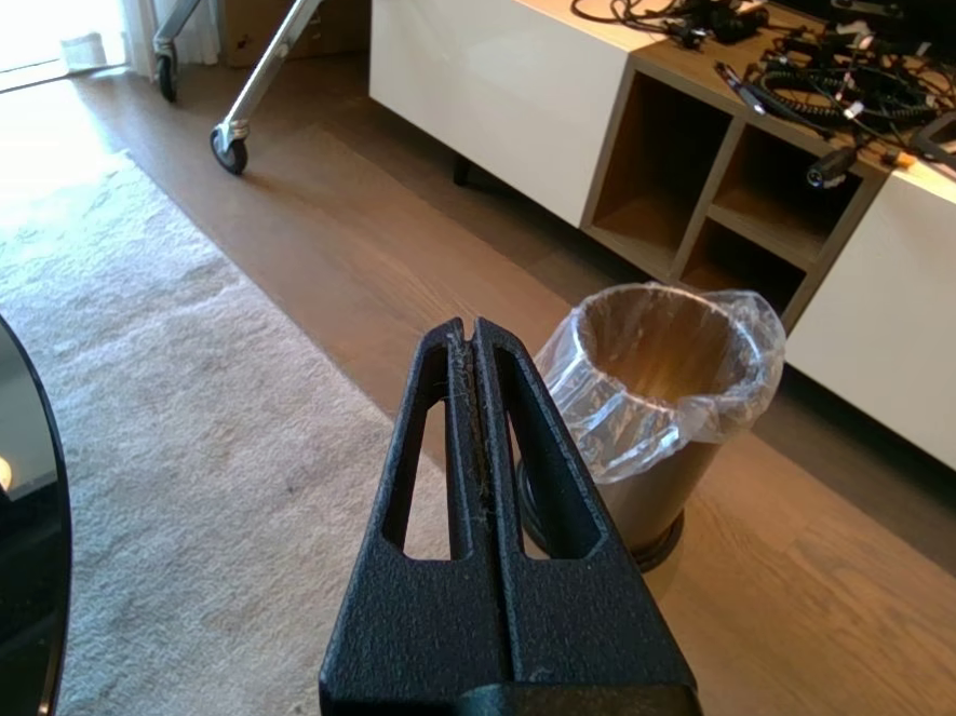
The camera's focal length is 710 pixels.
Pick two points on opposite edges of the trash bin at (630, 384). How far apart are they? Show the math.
True size ≈ 19.9 cm
Endpoints: (554, 333), (719, 444)
Apparent size = √((719 − 554)² + (444 − 333)²) = 199 px
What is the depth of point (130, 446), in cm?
99.1
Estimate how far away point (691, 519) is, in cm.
96.7
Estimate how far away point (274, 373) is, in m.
1.105
